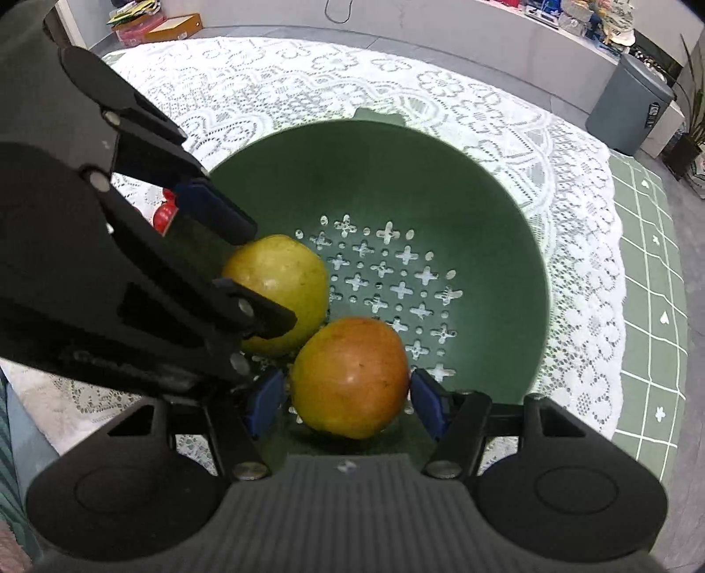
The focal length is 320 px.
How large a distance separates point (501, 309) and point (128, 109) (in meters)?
0.21

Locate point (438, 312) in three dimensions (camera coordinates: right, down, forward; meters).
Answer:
(0.062, 0.010, 0.219)

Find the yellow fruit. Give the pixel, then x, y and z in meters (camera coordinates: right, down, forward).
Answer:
(282, 282), at (-0.032, -0.007, 0.163)

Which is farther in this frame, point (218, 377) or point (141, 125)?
point (141, 125)

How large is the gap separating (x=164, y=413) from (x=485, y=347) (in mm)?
161

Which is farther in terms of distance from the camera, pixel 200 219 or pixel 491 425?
pixel 200 219

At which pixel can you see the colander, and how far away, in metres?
(441, 176), 0.185 metres

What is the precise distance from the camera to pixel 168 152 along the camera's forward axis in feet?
0.37

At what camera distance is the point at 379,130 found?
0.596 ft

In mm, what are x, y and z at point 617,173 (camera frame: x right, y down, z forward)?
(337, -155, 287)

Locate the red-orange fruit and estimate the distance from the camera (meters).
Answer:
[350, 377], 0.126 meters

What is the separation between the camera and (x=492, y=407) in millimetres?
93

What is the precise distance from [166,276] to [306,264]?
0.10m

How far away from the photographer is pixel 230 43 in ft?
1.31

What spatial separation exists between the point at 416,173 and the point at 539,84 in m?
1.39

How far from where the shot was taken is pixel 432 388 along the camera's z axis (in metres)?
0.12

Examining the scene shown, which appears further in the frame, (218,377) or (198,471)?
(218,377)

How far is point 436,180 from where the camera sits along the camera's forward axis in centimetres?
18.8

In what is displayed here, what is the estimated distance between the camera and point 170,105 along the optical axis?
330 millimetres

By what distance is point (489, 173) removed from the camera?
0.538 feet
